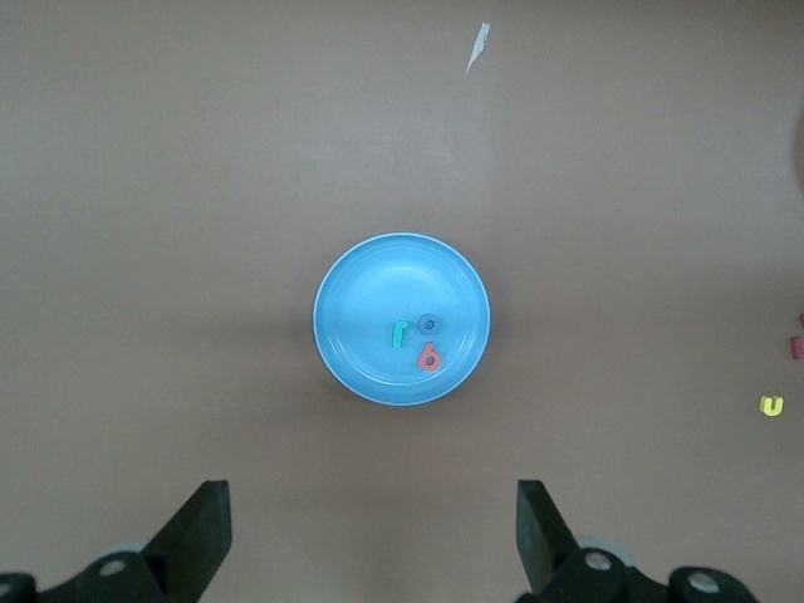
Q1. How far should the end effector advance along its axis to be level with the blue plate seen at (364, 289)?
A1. 39.9 centimeters.

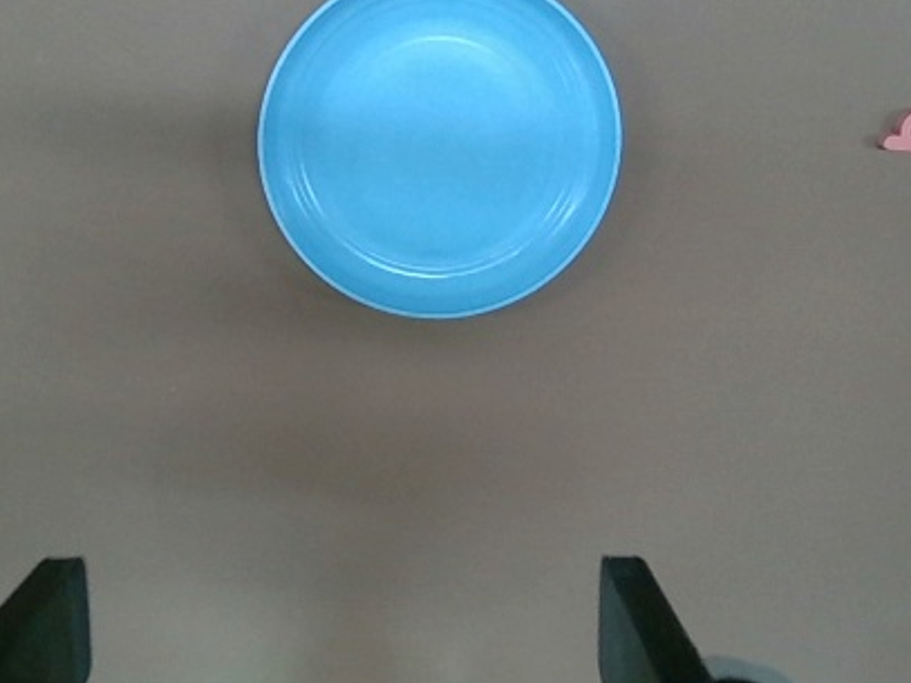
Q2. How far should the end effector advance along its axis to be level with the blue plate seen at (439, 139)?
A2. 33.5 centimeters.

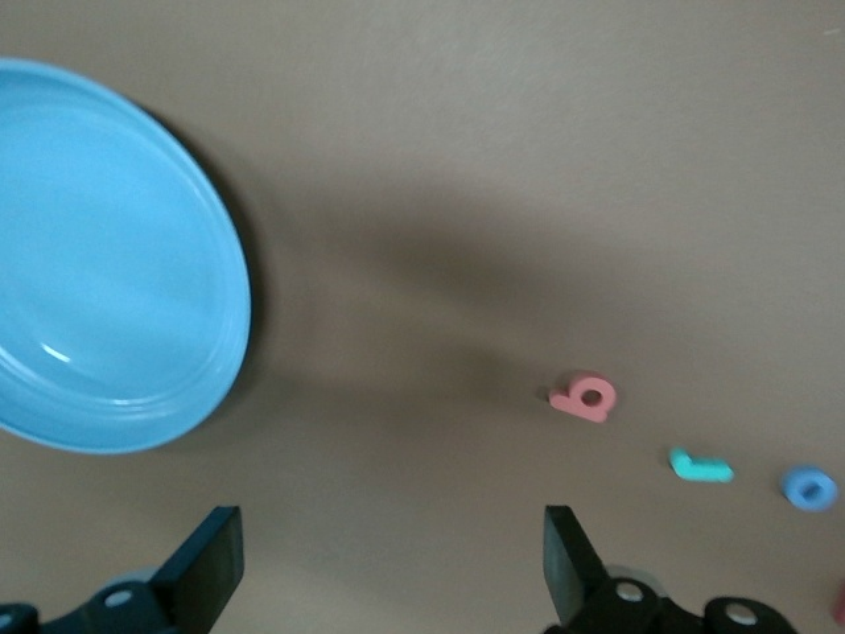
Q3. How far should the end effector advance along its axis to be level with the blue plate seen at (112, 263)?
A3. 11.3 centimeters.

